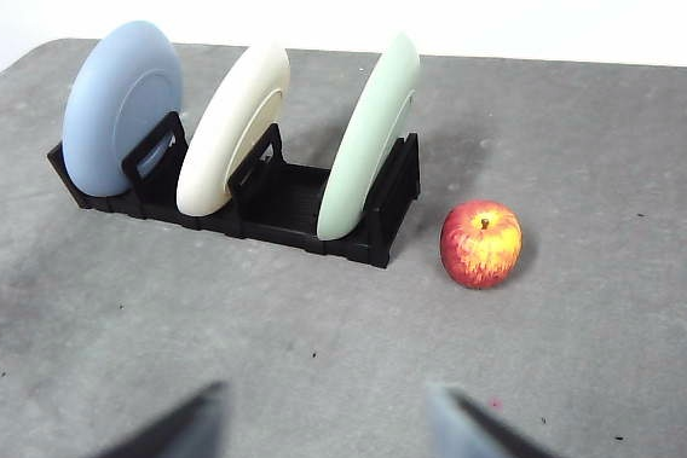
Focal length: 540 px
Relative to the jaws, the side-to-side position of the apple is 12.0 centimetres to the right.
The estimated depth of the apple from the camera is 46.0 centimetres.
